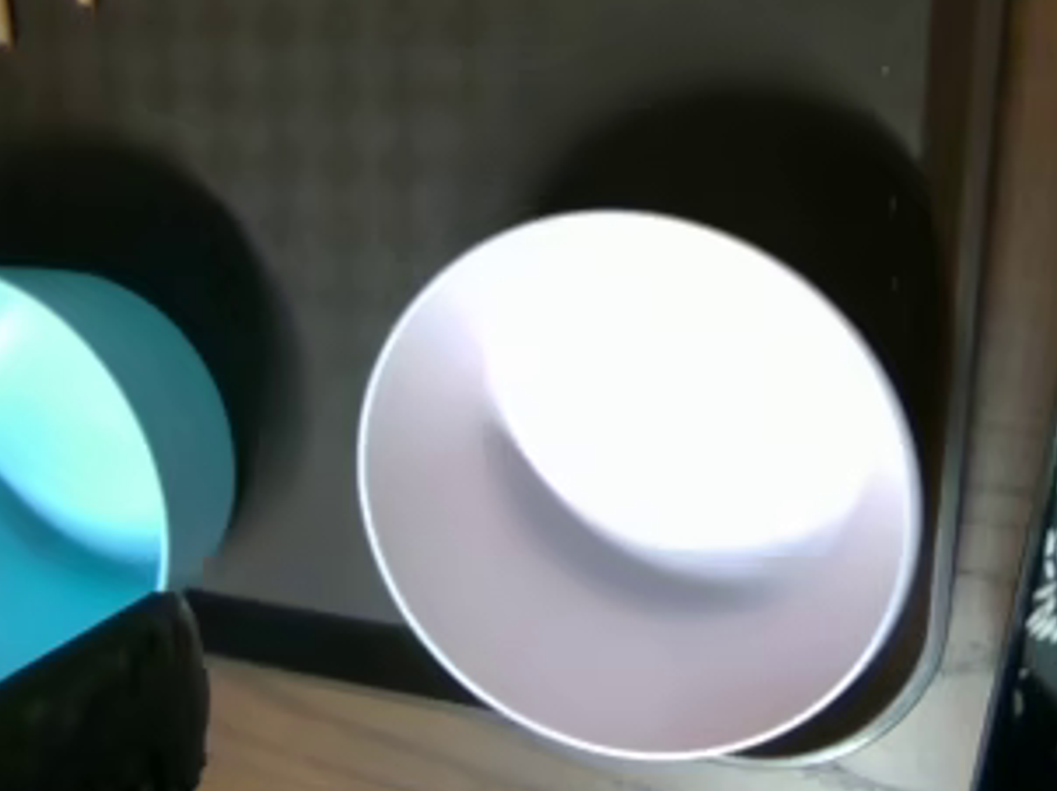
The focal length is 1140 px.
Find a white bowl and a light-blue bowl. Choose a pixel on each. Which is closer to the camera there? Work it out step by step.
White bowl: pixel (638, 481), depth ≈ 28.1 cm
Light-blue bowl: pixel (8, 428), depth ≈ 33.9 cm
Compare the depths: 28.1 < 33.9
Answer: white bowl
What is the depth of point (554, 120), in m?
0.275
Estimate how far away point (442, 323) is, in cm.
25.4
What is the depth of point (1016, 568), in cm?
26.8
